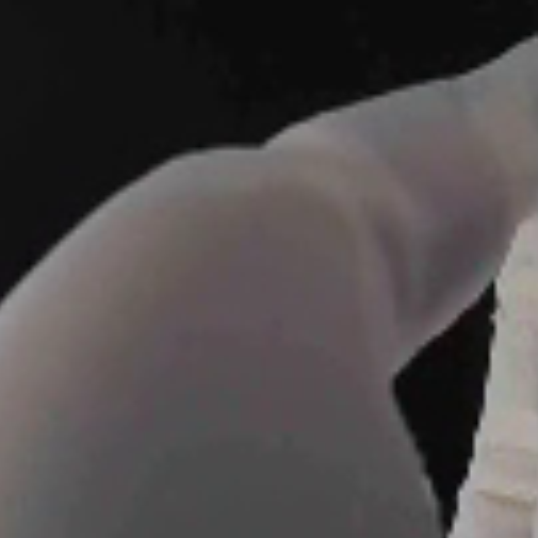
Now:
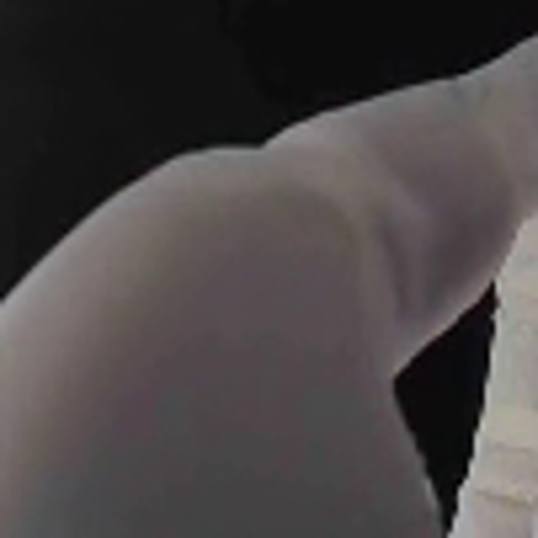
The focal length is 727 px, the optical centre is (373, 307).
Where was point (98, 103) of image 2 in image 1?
[34, 62]
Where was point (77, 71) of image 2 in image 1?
[13, 29]
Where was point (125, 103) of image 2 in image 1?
[61, 63]
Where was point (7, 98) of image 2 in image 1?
out of view
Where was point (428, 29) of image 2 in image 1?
out of view
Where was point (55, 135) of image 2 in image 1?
out of view
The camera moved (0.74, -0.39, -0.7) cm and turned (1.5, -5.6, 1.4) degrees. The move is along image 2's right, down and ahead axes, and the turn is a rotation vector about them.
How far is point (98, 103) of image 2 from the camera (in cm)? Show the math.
In image 1: (34, 62)
Lens distortion: too large to triangulate
Estimated depth ~ 79.4 cm
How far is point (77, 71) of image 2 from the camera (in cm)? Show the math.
In image 1: (13, 29)
Lens distortion: too large to triangulate
Estimated depth ~ 82.1 cm
